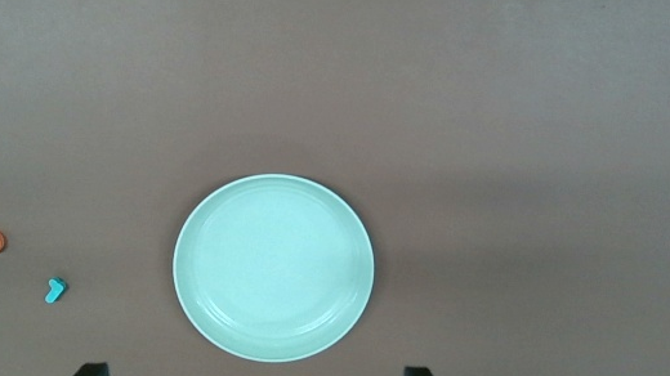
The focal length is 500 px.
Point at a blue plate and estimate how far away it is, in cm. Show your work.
Pixel: (275, 258)
Endpoints: (173, 267), (373, 267)
Apparent size = 373 - 173 = 200 px
Actual size ≈ 19.9 cm
Distance = focal length · actual size / apparent size = 500 · 19.9 / 200 = 49.8 cm
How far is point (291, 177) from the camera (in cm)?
47.7
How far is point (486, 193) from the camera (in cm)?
50.4
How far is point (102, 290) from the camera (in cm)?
52.2
